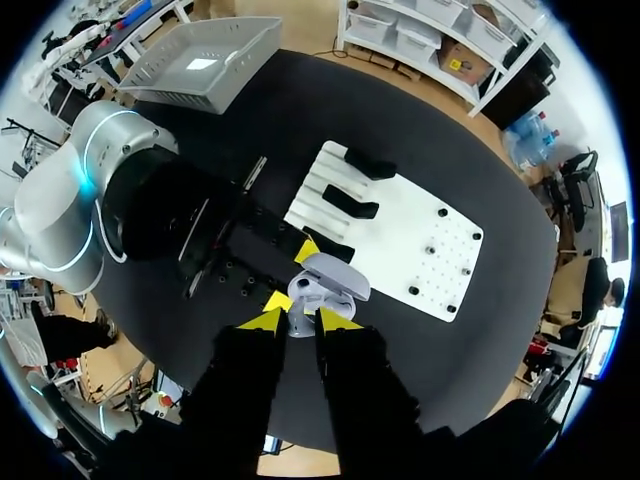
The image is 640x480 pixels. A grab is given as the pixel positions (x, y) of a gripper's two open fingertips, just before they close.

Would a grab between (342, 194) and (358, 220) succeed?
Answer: No

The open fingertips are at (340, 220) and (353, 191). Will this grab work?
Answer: Yes

